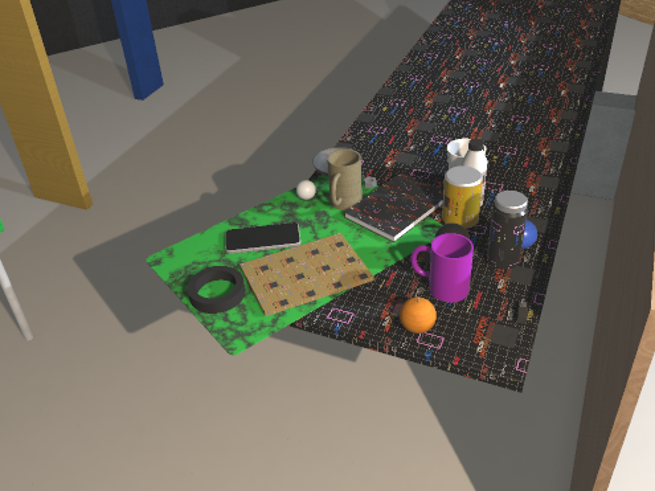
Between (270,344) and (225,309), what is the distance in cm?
91.5

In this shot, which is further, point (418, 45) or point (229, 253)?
point (418, 45)

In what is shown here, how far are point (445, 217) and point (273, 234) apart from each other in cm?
35.3

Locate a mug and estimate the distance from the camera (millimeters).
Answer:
(344, 179), 1393 millimeters

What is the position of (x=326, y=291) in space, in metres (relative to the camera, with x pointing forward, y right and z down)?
(1.231, -0.003, 0.084)

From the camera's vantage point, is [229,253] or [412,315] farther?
[229,253]

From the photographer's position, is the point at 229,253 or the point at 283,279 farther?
the point at 229,253

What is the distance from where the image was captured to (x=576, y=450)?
1.760 m

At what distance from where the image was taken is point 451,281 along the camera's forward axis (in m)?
1.181

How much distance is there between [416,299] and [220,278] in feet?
1.254

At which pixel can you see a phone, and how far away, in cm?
(262, 237), 136.9 cm

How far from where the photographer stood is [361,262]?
1.289 m

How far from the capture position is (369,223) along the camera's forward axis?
1379mm

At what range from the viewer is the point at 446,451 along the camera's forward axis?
5.868 ft

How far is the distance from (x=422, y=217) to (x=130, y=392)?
1092mm

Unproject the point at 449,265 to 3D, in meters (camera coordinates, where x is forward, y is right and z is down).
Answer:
(1.160, 0.208, 0.033)

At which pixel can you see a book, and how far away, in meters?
(396, 207), 1.417 meters

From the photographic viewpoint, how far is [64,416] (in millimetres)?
1927

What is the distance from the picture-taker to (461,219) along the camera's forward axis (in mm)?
1355

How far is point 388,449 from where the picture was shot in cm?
180.1

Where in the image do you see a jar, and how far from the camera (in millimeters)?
(507,229), 1210 millimeters
